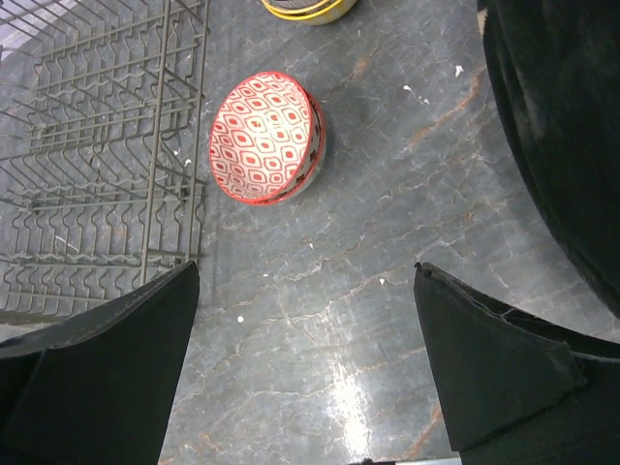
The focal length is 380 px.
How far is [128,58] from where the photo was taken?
0.530m

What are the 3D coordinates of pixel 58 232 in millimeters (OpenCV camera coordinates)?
(-366, -1, 545)

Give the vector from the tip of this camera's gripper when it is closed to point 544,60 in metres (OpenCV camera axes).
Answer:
(0.108, -0.095, 0.019)

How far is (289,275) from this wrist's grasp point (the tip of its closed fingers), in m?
0.238

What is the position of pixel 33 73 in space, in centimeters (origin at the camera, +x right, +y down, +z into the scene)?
(-46.0, -26.7, 62.3)

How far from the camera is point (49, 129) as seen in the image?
588mm

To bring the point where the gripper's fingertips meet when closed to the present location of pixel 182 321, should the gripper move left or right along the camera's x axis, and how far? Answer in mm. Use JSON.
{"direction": "left", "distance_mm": 42}

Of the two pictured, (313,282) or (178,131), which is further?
(178,131)

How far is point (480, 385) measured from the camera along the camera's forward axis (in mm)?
93

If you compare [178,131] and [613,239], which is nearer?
[613,239]

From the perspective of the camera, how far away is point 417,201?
1.125 feet

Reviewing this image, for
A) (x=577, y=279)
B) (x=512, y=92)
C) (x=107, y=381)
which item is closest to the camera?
(x=107, y=381)

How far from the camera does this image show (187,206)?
17.75 inches

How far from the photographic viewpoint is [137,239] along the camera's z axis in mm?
478

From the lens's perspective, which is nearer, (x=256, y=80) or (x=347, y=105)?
(x=256, y=80)

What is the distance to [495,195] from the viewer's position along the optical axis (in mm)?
317

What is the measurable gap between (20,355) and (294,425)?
1.131ft

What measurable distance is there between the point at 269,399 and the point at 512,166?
1.024ft

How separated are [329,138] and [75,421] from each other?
13.73 inches

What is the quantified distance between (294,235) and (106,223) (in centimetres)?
28.4

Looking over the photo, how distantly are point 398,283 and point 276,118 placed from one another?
0.199 metres

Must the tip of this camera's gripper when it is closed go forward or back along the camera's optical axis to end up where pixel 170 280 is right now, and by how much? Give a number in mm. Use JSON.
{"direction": "back", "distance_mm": 29}

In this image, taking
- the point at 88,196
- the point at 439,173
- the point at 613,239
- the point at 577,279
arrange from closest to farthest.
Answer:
the point at 613,239 → the point at 577,279 → the point at 439,173 → the point at 88,196

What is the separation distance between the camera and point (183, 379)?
42.1 centimetres

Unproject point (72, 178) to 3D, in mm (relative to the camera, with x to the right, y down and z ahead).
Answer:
(-341, -79, 538)

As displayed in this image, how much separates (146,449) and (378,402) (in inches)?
10.63

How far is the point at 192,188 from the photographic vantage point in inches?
16.10
